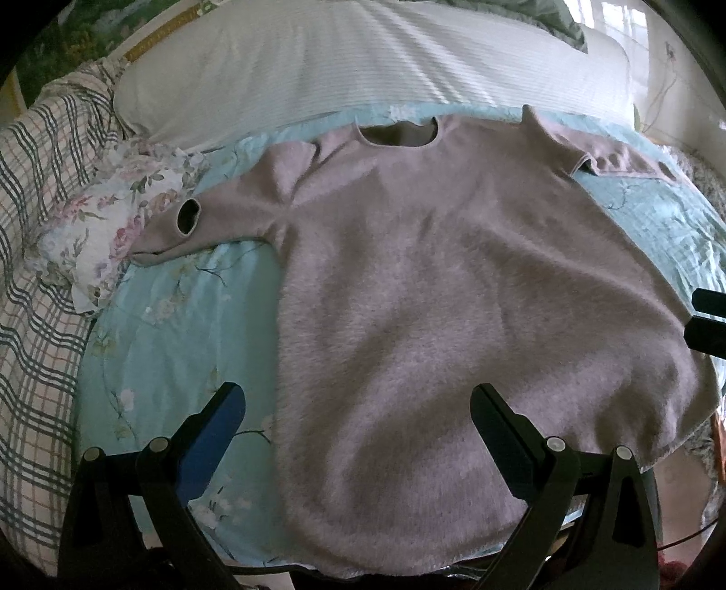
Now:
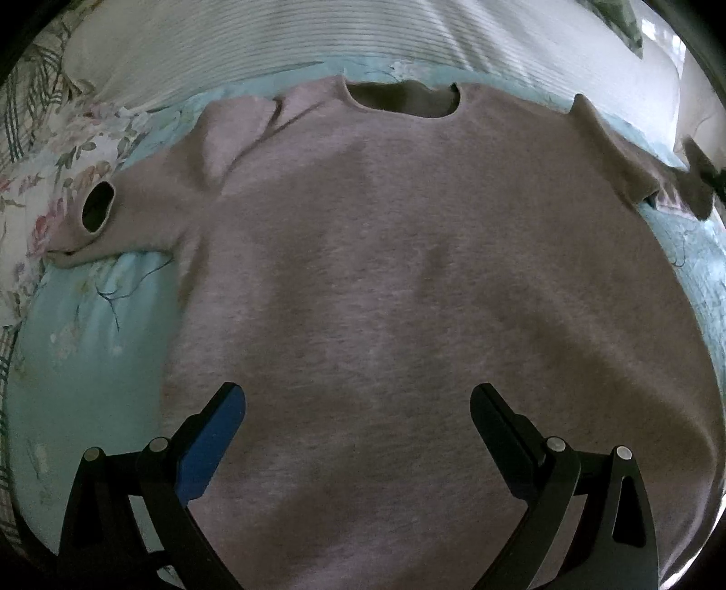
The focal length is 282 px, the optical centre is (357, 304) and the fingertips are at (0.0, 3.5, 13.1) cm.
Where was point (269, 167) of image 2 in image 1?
[322, 186]
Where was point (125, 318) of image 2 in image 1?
[230, 281]
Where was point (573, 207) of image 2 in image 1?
[518, 188]
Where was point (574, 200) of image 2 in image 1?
[519, 183]
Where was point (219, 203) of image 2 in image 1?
[293, 209]
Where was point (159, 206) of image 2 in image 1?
[246, 213]
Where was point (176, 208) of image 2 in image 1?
[262, 213]
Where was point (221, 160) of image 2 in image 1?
[288, 183]
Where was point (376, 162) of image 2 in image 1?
[388, 178]
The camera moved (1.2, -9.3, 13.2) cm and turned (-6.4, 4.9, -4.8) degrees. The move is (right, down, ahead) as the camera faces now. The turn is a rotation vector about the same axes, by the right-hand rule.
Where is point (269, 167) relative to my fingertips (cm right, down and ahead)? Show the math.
Match in image 1: (322, 186)
Lens distortion: too large to triangulate
Depth by eye ~ 21.1 cm
Right of the camera ~ -7.5 cm
Down from the camera ~ -11.6 cm
From the fingertips = (right, down, depth) - fingertips = (-7.5, -11.6, 21.1) - (0.0, 3.5, 13.1) = (-7.5, -15.1, 8.0) cm
Would closing now pinch that exact spot? no
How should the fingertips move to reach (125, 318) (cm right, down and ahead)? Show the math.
Match in image 1: (230, 281)
Lens distortion: too large to triangulate
Depth by eye ~ 17.7 cm
Right of the camera ~ -19.5 cm
Down from the camera ~ 1.2 cm
From the fingertips = (right, down, depth) - fingertips = (-19.5, 1.2, 17.7) - (0.0, 3.5, 13.1) = (-19.5, -2.3, 4.6) cm
Would closing now pinch that exact spot? no
